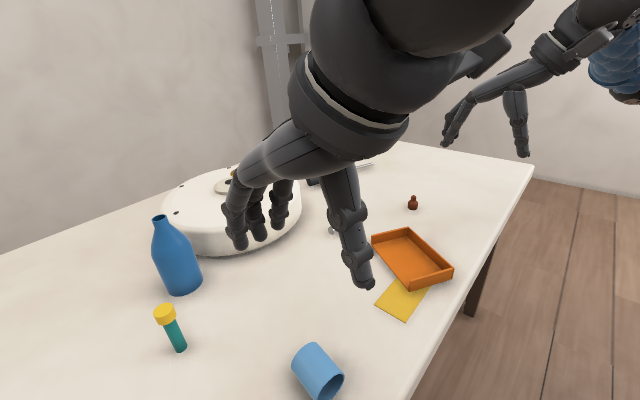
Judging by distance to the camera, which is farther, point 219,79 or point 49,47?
point 219,79

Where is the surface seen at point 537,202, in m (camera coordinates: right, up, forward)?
(1.573, -0.018, 2.070)

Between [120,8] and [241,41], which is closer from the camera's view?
[120,8]

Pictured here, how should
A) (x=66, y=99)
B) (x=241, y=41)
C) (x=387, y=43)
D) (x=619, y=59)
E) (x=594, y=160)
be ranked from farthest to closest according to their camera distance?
(x=241, y=41), (x=594, y=160), (x=66, y=99), (x=619, y=59), (x=387, y=43)

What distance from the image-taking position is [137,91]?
2083 millimetres

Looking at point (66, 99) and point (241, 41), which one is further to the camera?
point (241, 41)

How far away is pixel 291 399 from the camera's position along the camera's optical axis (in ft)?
1.231

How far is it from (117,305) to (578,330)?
1.640m

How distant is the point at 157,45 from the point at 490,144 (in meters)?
2.794

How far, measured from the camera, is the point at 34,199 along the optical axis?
1.833m

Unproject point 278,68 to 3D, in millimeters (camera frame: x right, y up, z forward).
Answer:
(-366, 1161, 2528)

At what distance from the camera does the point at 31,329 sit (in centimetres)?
49.8

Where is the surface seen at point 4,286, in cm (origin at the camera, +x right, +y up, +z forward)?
(-65.8, -18.0, 59.7)

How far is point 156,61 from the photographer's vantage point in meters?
2.119

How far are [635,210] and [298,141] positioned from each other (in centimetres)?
275.8

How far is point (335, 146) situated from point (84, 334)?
0.589m

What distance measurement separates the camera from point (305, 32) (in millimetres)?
2664

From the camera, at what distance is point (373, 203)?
0.797 metres

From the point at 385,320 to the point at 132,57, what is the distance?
94.80 inches

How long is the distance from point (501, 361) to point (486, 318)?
19.7 centimetres

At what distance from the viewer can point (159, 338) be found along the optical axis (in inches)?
18.37

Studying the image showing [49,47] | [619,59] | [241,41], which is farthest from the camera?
[241,41]

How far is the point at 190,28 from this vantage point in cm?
222.6
